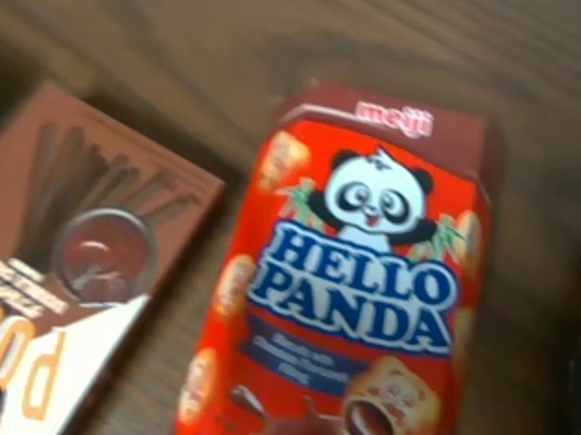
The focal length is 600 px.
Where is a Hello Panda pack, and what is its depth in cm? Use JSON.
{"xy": [318, 408], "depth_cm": 15.9}
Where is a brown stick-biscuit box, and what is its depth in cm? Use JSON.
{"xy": [34, 262], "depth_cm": 19.0}
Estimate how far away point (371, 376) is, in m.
0.162
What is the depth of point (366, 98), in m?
0.199
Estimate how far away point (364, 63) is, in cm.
25.2
